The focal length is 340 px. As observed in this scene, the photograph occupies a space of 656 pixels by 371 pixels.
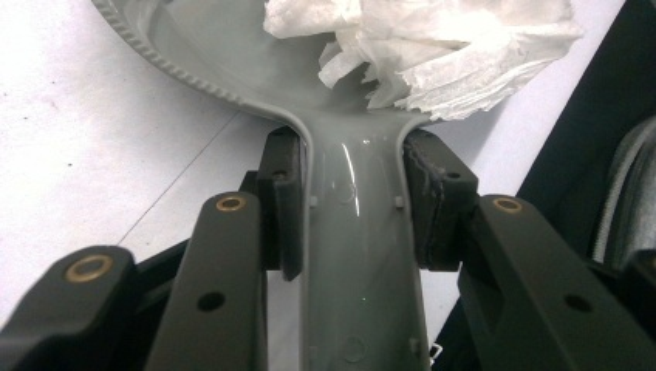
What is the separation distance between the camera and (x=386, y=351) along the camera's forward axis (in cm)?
7.4

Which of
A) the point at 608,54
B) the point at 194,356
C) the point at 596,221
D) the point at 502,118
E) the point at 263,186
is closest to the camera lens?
the point at 194,356

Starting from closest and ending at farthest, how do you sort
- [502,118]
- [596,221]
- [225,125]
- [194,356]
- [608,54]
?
1. [194,356]
2. [225,125]
3. [502,118]
4. [608,54]
5. [596,221]

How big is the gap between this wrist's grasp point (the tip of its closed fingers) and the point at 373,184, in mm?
18

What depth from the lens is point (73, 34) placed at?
12.0 centimetres

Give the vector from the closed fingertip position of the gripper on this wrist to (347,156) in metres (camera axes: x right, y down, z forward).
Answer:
(0.001, -0.004, -0.013)

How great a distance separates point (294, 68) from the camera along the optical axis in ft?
0.399

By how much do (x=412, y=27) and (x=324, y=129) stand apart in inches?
1.59

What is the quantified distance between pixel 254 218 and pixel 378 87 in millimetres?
68

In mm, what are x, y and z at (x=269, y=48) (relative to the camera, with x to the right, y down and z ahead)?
(-21, -50, 121)

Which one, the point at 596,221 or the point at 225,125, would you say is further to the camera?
the point at 596,221

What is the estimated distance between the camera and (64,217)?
107 mm

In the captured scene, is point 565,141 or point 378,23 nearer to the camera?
point 378,23

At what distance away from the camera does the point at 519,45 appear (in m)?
0.099

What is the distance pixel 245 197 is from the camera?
7.9cm

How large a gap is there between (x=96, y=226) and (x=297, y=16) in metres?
0.094

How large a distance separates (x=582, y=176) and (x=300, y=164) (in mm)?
193

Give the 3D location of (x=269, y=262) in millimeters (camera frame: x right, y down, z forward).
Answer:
(-15, 19, 85)

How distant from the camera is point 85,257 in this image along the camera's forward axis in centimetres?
6.0

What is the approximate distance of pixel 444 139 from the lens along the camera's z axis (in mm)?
135

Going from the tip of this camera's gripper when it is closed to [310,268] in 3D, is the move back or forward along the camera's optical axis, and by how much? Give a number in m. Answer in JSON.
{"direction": "back", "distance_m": 0.025}

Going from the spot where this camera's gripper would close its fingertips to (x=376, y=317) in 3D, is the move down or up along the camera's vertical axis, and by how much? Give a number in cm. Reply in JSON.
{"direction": "down", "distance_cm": 3.5}

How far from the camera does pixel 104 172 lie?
0.367 feet

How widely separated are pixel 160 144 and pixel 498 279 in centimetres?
11.0

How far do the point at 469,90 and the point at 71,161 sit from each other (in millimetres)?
130

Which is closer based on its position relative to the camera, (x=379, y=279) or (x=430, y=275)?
(x=379, y=279)

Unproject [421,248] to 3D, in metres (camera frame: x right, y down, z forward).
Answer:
(0.023, 0.016, 0.084)
